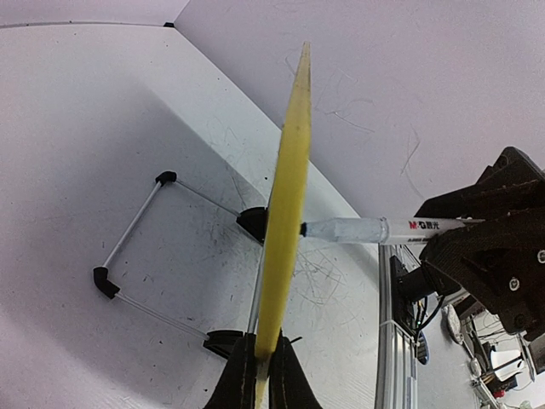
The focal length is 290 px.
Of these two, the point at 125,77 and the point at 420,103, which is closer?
the point at 125,77

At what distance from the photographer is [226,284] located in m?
0.28

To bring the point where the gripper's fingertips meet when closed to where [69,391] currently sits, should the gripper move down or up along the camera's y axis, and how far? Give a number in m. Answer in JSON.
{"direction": "down", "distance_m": 0.069}

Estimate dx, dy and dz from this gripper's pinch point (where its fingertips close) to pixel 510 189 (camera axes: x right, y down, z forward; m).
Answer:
(0.110, -0.056, 0.004)

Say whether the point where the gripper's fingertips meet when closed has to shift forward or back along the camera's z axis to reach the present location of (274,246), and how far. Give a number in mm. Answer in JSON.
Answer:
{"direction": "back", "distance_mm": 41}

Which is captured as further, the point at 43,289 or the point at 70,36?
the point at 70,36

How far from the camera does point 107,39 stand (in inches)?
14.77

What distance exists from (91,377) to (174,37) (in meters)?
0.64

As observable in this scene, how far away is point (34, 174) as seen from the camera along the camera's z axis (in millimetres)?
191

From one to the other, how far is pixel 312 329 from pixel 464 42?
617 mm

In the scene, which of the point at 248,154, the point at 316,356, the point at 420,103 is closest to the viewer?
the point at 316,356

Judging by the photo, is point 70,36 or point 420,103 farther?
point 420,103

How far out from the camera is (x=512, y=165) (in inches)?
4.54

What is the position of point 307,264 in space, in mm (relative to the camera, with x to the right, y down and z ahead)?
(59, 91, 393)

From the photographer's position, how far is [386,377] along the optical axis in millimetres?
345

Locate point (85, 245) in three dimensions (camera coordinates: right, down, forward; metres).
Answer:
(-0.141, 0.037, 0.196)

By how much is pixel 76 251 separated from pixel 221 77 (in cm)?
50.5

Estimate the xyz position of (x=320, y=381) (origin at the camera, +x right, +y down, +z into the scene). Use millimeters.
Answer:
(61, 201, 274)

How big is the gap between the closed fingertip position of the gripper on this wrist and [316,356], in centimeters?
24.4

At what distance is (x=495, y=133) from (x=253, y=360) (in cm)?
69.8

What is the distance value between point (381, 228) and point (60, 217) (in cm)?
22.5

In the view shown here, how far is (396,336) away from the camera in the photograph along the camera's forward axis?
16.54 inches

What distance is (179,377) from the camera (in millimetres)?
185

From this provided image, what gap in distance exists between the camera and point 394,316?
454mm

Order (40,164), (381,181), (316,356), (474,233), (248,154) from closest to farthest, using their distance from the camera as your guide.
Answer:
1. (474,233)
2. (40,164)
3. (316,356)
4. (248,154)
5. (381,181)

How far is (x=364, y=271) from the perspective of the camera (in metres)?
0.51

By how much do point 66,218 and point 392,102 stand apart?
0.60 meters
